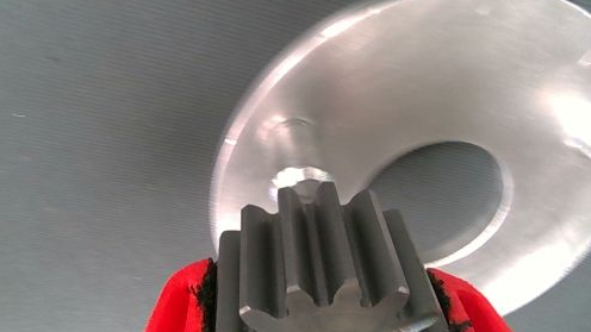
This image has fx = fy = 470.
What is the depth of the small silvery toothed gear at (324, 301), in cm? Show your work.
Real span ≈ 3.6 cm
Endpoints: (218, 301), (436, 301)
Span in the image = 436 - 218 = 218 px
Distance from the camera = focal length × real span / span in the image = 470 × 3.6 / 218 = 7.8 cm
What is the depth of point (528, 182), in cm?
14.3
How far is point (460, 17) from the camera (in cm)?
11.3
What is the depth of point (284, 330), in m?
0.074
